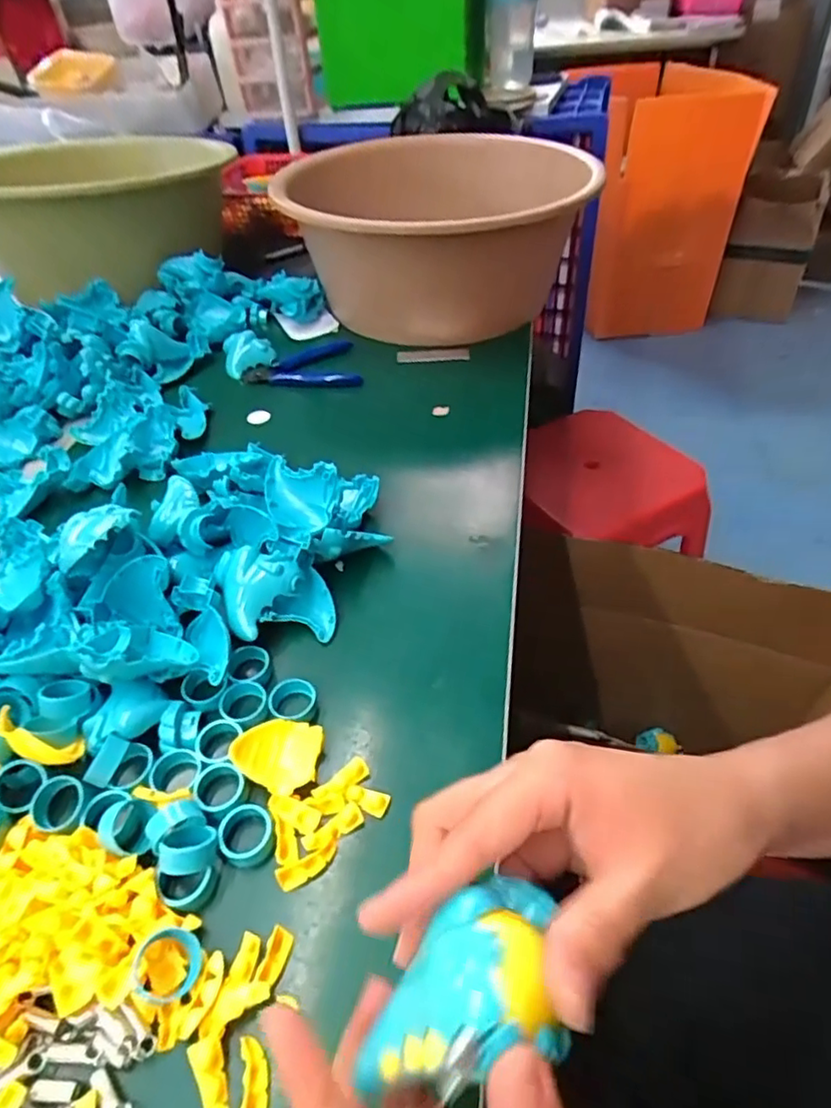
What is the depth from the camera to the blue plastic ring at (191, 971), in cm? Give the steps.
Opposite edges: (168, 927), (168, 1003)
Physical size across the line of sight ≈ 3.1 cm
Size in pixels = 1003 − 927 = 76 px
Focal length ≈ 610 px
Depth = focal length × physical size ÷ size in pixels = 610 × 3.1 ÷ 76 = 24.9 cm
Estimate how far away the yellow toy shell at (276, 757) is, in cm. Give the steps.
Opposite edges: (228, 753), (321, 753)
Physical size across the line of sight ≈ 4.8 cm
Size in pixels = 321 − 228 = 93 px
Depth = focal length × physical size ÷ size in pixels = 610 × 4.8 ÷ 93 = 31.5 cm
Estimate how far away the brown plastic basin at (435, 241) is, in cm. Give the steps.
Opposite edges: (267, 191), (600, 191)
Physical size across the line of sight ≈ 38.3 cm
Size in pixels = 600 − 267 = 333 px
Depth = focal length × physical size ÷ size in pixels = 610 × 38.3 ÷ 333 = 70.2 cm
